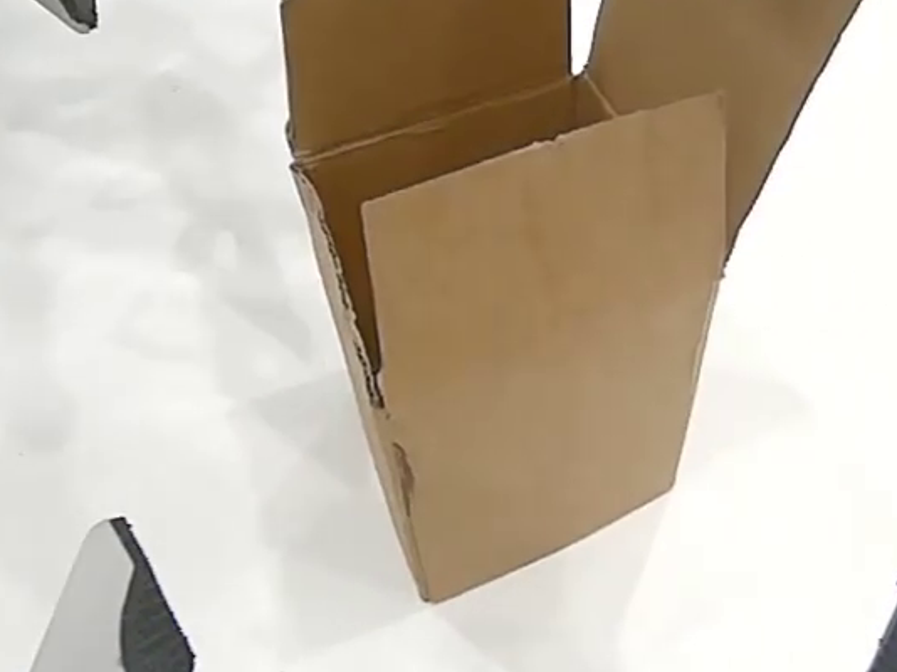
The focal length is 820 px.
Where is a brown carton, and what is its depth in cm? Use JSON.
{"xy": [524, 231], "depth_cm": 14.6}
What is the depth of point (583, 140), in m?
0.139
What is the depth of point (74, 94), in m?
0.364
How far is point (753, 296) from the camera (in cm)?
28.8
